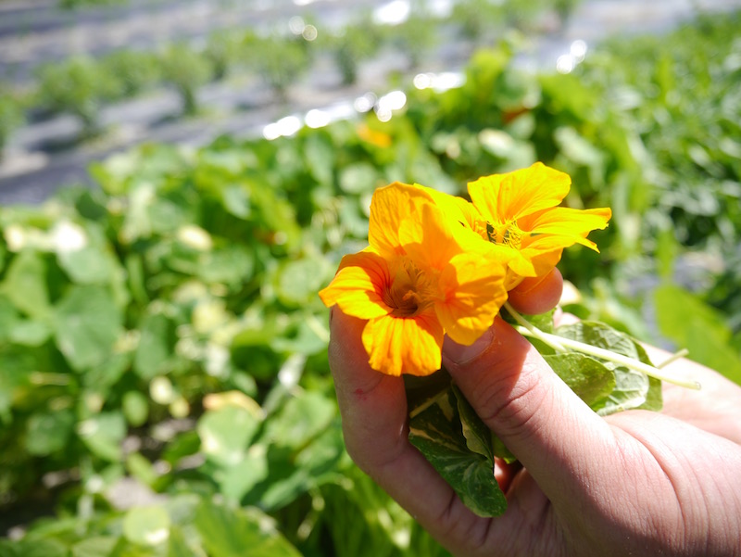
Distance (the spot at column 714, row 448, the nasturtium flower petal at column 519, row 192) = 10 cm
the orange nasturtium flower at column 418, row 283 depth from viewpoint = 23 cm
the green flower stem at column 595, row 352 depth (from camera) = 24 cm
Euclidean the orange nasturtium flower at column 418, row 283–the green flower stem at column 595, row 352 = 6 cm
